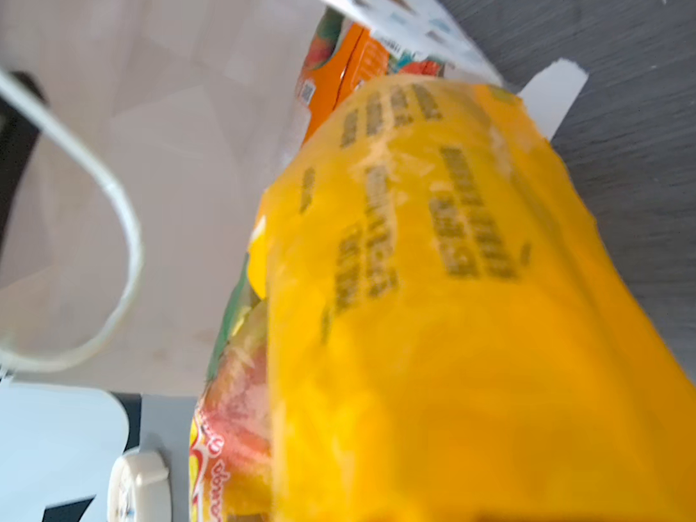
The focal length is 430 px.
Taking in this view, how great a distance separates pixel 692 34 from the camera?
0.156m

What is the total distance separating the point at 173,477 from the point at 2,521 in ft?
0.856

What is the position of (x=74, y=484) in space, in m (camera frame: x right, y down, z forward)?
(-0.382, 0.293, 0.614)

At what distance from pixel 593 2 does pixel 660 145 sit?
69 mm

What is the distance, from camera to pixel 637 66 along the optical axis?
0.554 feet

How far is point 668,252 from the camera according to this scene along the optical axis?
0.512 ft

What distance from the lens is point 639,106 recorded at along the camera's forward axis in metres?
0.167

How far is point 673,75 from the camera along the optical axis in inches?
6.26

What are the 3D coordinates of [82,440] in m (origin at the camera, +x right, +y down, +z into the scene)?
(-0.376, 0.240, 0.624)

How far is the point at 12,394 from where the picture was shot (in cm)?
57.5

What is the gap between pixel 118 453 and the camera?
65.2 cm

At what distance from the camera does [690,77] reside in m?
0.155
